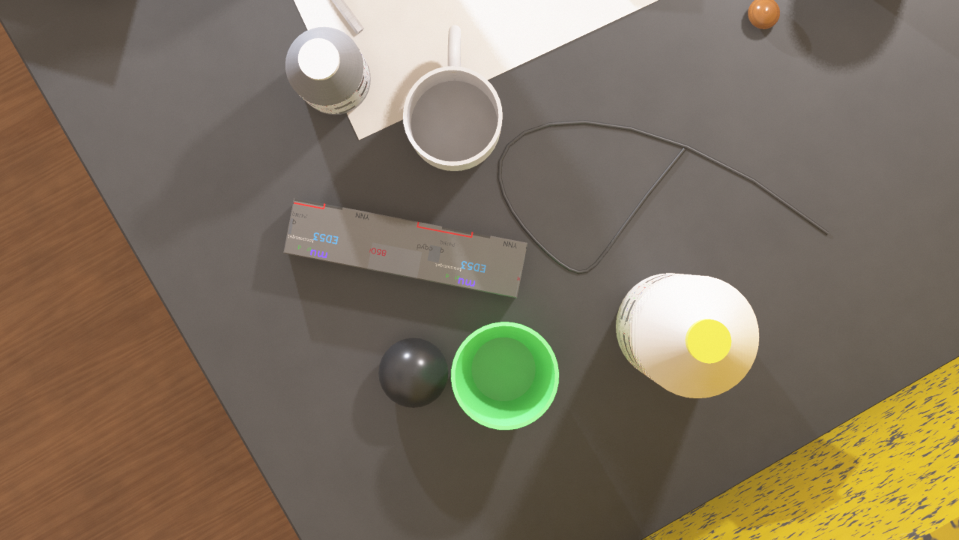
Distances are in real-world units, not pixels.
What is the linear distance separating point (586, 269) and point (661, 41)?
0.198 metres

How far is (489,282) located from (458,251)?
1.38 inches

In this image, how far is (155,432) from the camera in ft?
7.962

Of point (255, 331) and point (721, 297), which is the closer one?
point (721, 297)

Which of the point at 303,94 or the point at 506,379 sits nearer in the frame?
the point at 303,94

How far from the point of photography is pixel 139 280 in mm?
2426

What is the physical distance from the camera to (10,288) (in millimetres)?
2426

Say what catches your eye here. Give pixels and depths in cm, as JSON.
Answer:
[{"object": "bottle", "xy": [328, 70], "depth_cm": 159.1}, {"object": "mug", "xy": [452, 114], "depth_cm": 177.0}]

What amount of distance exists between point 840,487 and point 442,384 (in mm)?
359

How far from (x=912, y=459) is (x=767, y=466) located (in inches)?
12.06

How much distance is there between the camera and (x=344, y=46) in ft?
5.340

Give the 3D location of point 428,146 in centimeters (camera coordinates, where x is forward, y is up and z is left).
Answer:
(177.0, 10.1, 4.2)

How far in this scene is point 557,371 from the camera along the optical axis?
167.2 cm

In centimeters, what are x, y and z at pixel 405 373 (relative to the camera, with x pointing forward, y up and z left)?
(172.0, -8.2, 5.9)

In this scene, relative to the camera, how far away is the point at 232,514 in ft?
7.964

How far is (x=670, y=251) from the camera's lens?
1776 millimetres

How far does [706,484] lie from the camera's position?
177.7cm
